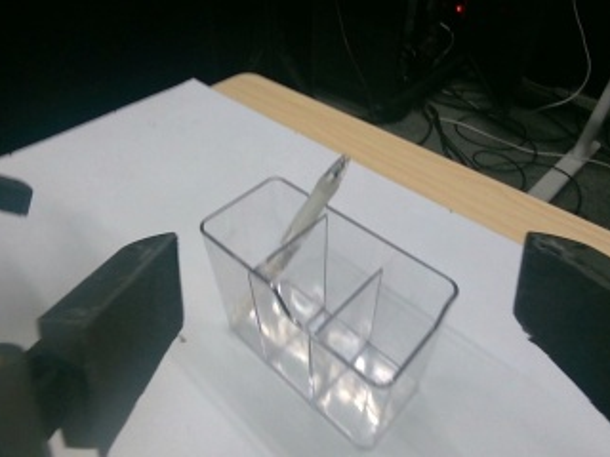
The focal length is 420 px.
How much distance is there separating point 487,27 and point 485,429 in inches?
70.99

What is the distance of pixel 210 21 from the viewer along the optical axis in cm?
127.6

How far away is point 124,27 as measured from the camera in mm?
1063

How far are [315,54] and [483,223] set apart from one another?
136.8 cm

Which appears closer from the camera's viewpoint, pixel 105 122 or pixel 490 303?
pixel 490 303

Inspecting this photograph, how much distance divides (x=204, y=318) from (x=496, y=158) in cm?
142.1

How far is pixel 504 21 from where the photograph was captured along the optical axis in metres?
1.50

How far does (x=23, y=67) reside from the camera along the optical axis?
36.12 inches

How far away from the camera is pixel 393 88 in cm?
153.3

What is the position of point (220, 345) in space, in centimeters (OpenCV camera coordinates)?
(-5.8, 8.1, 28.6)

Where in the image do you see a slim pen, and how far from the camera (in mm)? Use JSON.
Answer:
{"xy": [307, 216], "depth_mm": 234}

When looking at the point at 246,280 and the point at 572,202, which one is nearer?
the point at 246,280

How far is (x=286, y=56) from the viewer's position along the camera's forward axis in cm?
148.7

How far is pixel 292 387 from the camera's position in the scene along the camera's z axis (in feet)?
0.86

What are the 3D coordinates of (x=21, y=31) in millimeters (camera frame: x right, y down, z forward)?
(-604, -421, 884)

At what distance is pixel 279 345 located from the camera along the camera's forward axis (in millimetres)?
237

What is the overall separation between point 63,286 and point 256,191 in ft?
0.63
